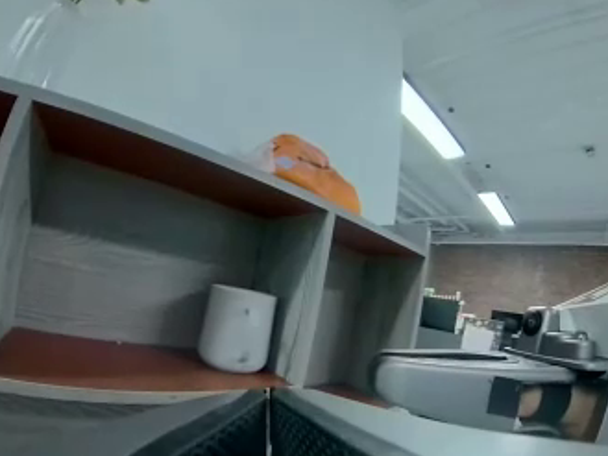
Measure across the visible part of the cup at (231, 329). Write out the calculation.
Physical size ≈ 7.9 cm
Endpoints: (203, 323), (270, 338)
Size in pixels = √((270 − 203)² + (338 − 323)²) = 69 px
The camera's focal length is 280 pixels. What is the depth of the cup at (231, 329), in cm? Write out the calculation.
Distance from the camera = focal length × physical size / size in pixels = 280 × 7.9 / 69 = 32.1 cm
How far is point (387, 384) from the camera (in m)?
0.133
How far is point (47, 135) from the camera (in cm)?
21.9
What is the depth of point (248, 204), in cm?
35.8
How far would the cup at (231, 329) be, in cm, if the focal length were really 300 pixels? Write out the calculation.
Distance from the camera = focal length × physical size / size in pixels = 300 × 7.9 / 69 = 34.3 cm
